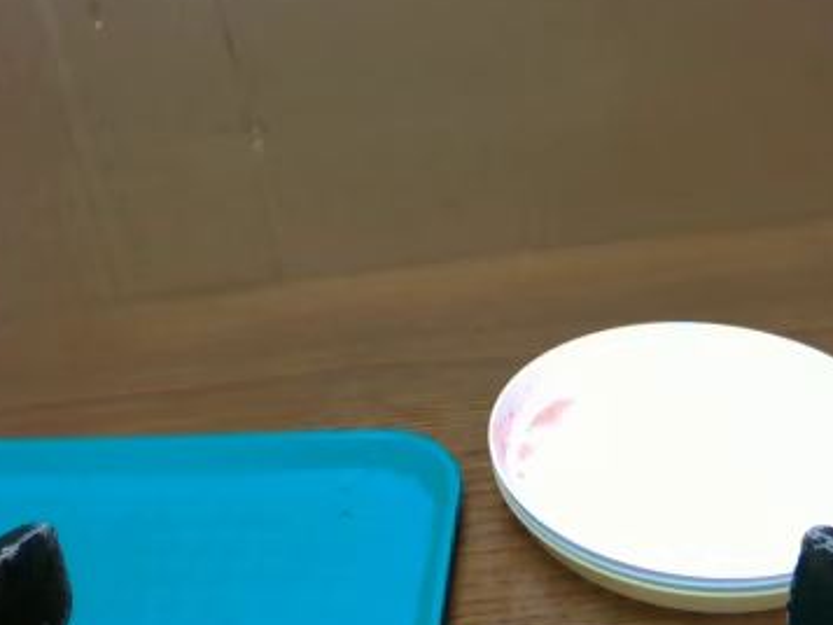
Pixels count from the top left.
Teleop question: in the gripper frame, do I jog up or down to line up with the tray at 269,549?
down
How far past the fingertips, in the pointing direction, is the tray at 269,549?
20.1 centimeters
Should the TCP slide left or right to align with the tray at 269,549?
left
